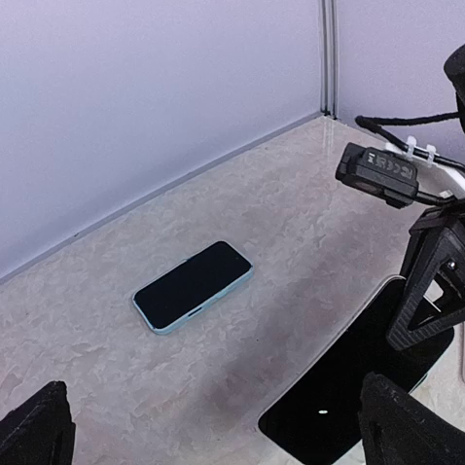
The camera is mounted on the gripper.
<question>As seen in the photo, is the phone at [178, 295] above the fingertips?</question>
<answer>yes</answer>
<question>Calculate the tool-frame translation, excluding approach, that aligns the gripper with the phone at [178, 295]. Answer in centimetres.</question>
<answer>4.0 left; 16.7 down</answer>
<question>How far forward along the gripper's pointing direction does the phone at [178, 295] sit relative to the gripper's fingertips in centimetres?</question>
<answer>28.0</answer>
